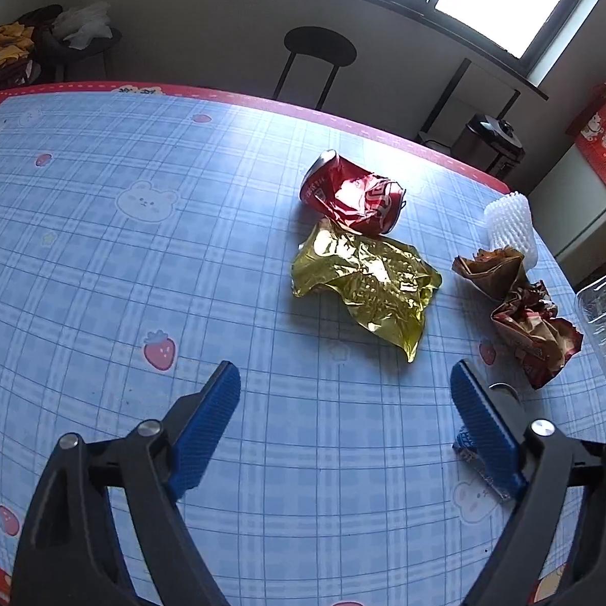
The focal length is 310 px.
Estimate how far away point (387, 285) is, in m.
0.255
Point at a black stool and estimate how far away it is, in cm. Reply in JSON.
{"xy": [328, 45], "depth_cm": 79.1}
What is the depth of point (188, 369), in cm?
19.0
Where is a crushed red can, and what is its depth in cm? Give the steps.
Location: (365, 201)
Edges: (307, 172), (398, 218)
Span in the image = sqrt((398 - 307)**2 + (218 - 172)**2) = 102 px
Real span ~ 9.7 cm
Depth = focal length * real span / span in the image = 310 * 9.7 / 102 = 29.5 cm
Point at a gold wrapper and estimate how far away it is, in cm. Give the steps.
Location: (385, 284)
Edges: (304, 242), (424, 311)
Span in the image = sqrt((424 - 304)**2 + (311 - 242)**2) = 138 px
Real span ~ 11.7 cm
Depth = focal length * real span / span in the image = 310 * 11.7 / 138 = 26.3 cm
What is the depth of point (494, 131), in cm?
100.2
